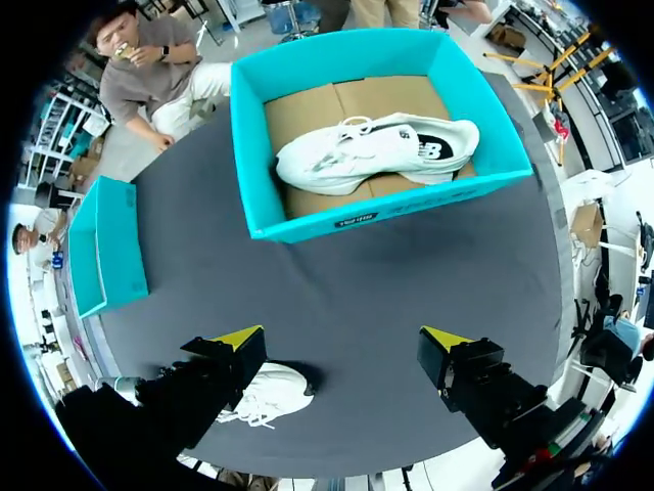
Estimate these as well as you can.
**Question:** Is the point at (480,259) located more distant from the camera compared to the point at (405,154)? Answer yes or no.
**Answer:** Yes

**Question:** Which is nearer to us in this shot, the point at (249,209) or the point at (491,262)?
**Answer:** The point at (249,209)

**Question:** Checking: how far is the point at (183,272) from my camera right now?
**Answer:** 34.8 cm

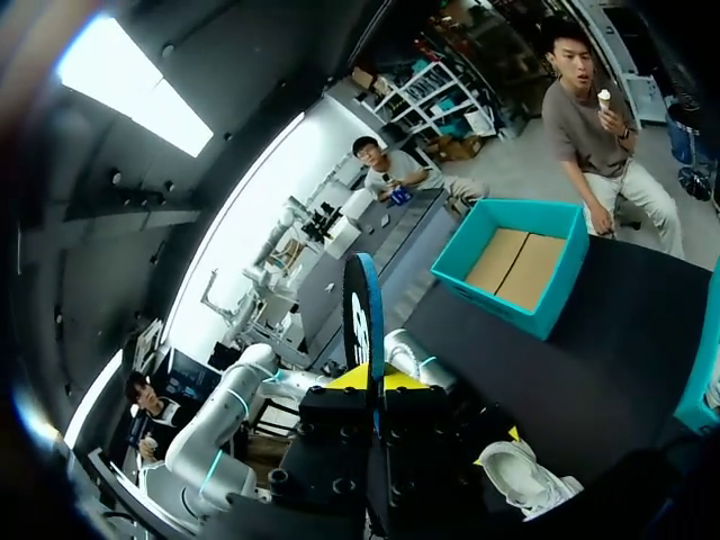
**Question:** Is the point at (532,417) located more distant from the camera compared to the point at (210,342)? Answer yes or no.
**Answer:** No

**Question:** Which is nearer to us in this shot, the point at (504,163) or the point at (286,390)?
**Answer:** The point at (286,390)

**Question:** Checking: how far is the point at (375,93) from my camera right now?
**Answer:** 371.3 cm

